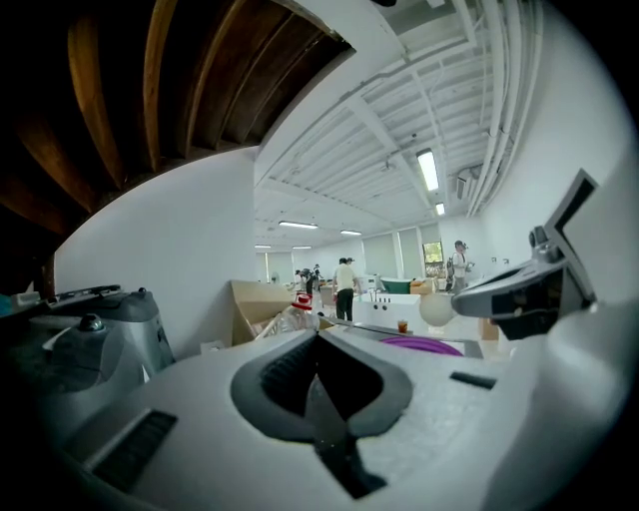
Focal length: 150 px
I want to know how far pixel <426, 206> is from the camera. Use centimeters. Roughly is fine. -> 333 centimeters.
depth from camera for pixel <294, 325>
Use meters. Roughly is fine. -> 0.78 meters.
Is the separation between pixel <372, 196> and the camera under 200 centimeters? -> No.
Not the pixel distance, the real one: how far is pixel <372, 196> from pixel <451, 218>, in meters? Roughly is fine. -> 3.34 meters.
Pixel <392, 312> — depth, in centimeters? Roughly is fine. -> 263 centimeters.
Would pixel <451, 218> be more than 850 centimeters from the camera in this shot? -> No.
